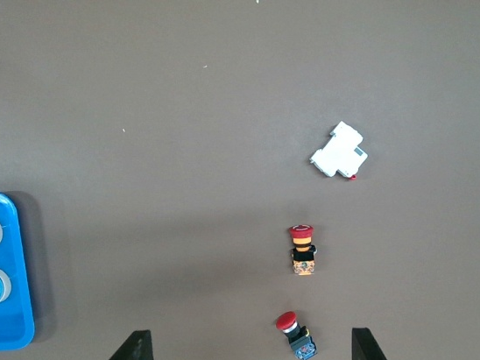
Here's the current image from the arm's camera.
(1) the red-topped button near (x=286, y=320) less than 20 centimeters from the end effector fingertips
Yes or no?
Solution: no
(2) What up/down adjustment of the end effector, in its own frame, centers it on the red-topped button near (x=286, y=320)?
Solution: 16.5 centimeters down
